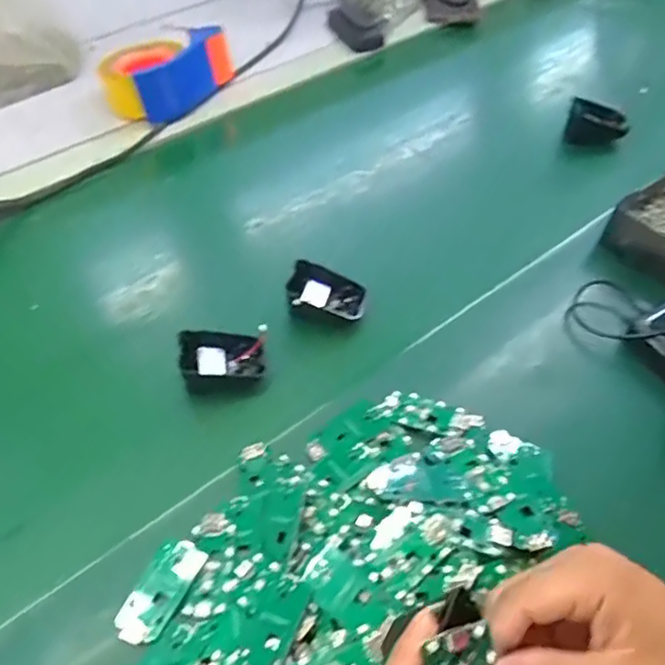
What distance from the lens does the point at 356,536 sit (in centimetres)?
40.4

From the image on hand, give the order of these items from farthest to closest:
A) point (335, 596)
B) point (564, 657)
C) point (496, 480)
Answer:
point (496, 480) > point (335, 596) > point (564, 657)

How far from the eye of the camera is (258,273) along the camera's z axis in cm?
127.4

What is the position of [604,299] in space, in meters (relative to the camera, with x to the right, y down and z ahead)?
(0.244, -0.030, 0.558)

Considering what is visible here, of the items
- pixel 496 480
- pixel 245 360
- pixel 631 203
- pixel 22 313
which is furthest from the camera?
pixel 22 313

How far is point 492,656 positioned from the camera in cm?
26.4

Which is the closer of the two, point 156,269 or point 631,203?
point 631,203

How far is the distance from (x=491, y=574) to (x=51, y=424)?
2.907 feet

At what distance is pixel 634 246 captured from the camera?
56.5 cm

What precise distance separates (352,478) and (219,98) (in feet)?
1.868

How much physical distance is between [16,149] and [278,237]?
563mm

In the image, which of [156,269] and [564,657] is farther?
[156,269]

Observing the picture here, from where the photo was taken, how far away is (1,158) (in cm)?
76.8

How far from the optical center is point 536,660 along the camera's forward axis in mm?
261

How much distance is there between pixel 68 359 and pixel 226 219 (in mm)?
371

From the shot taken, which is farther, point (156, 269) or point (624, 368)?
point (156, 269)

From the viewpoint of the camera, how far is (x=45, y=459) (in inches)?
40.79

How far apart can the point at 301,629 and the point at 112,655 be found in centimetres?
11.7

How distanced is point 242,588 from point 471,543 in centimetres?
14.7

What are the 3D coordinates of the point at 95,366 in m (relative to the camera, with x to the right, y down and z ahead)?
(-0.401, 0.058, 1.028)

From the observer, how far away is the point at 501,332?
566 mm

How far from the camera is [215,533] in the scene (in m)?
0.409

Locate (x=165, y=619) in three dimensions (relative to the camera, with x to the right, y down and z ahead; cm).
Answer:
(-10.4, 17.9, 37.7)
